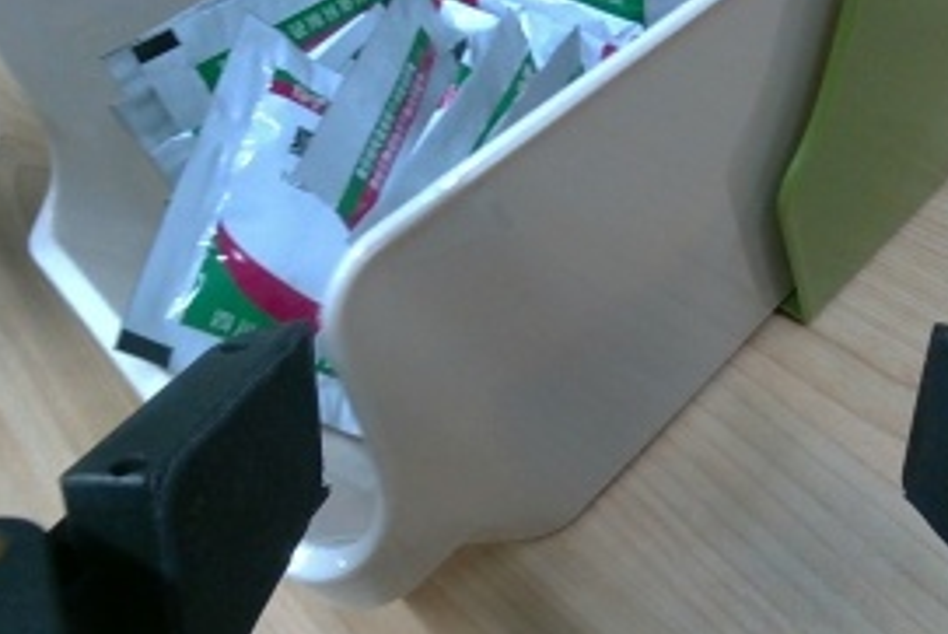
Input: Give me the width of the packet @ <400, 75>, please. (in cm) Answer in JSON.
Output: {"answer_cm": 1.7}
